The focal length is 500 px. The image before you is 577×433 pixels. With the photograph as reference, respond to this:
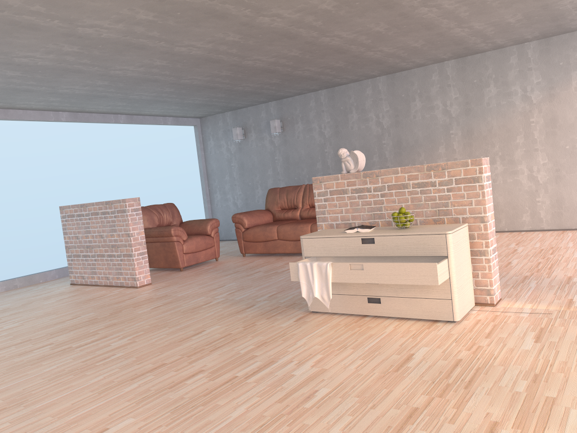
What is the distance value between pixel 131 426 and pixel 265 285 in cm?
291

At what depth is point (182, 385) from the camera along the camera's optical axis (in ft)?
9.07

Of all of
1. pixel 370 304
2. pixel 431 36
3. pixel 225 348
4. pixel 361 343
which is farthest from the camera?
pixel 431 36

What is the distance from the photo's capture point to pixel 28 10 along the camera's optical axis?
3581mm

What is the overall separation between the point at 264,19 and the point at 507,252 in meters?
3.54

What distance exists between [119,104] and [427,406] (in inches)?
263

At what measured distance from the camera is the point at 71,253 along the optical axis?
6568mm

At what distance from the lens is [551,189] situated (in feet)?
21.4

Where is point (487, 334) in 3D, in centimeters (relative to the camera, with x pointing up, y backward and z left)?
(-71, -301, -120)

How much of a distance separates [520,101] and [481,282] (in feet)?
13.1

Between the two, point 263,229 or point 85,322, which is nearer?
point 85,322

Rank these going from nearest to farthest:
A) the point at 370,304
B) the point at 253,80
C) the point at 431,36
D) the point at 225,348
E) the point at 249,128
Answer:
the point at 225,348 → the point at 370,304 → the point at 431,36 → the point at 253,80 → the point at 249,128

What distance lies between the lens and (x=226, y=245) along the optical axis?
9141 millimetres

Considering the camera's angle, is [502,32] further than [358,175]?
Yes

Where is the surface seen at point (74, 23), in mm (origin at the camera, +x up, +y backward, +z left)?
(1519, -3932, 1683)

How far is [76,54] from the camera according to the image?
15.6 ft

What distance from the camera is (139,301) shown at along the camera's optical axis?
5094mm

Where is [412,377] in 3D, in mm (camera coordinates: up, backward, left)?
(-812, -2522, -627)

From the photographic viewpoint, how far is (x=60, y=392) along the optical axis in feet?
9.40

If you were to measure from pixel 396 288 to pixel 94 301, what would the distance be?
11.2ft

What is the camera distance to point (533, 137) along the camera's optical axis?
656 cm

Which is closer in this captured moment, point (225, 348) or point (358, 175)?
point (225, 348)

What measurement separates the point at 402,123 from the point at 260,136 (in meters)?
2.72
